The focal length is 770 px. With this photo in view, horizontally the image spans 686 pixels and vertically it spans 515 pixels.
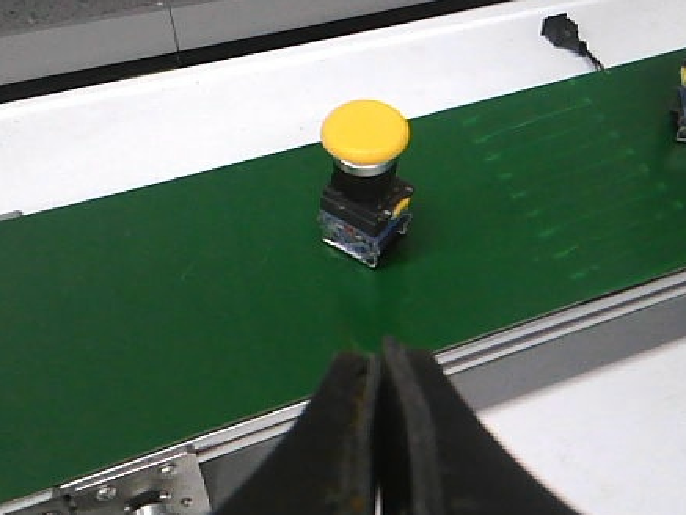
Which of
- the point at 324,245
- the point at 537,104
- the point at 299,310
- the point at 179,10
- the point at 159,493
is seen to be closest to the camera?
the point at 159,493

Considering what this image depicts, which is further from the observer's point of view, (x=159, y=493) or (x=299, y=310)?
(x=299, y=310)

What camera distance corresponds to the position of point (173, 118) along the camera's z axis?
546 mm

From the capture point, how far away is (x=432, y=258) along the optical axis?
37.6 centimetres

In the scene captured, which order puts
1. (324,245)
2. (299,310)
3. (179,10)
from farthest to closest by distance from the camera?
(179,10) > (324,245) > (299,310)

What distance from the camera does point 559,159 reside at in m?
0.416

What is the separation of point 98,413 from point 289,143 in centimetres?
25.4

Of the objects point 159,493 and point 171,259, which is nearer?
point 159,493

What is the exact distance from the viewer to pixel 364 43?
0.597m

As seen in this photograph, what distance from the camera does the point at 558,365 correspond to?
1.293 ft

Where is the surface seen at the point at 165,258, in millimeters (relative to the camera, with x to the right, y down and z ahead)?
(-86, 0, 381)

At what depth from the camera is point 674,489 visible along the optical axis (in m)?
0.372

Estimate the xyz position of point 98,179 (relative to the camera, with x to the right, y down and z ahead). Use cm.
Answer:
(-15.9, -5.1, 51.0)

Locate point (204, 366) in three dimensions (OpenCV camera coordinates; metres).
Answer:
(-0.060, 0.048, 0.343)

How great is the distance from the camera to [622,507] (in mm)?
368

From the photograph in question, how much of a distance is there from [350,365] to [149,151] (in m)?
0.442

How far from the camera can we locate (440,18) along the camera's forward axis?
24.26 inches

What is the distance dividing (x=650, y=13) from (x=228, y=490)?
0.502 meters

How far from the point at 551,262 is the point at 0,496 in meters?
0.257

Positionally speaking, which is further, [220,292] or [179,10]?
[179,10]

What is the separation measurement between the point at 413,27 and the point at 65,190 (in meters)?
0.294

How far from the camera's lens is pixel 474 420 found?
9.5 centimetres

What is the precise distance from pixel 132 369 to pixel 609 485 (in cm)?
23.1
